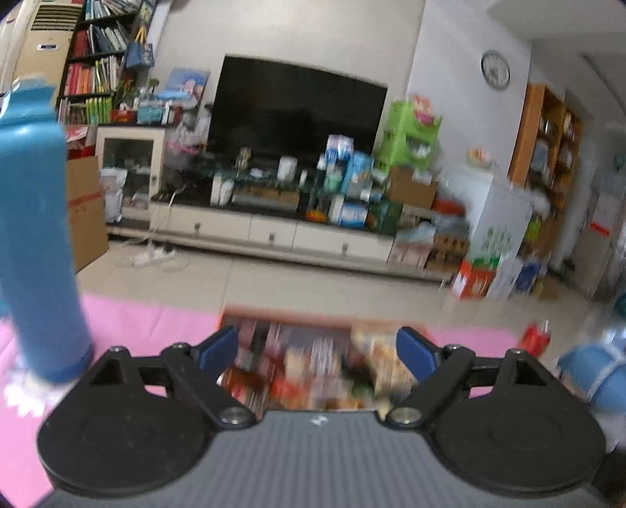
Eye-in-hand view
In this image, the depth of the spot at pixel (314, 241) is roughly one hundred sixty centimetres.
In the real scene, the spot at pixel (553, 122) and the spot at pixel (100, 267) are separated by three hundred seventy-five centimetres, point to point.
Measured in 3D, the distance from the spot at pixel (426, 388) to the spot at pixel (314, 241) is one hundred fifty-four centimetres.
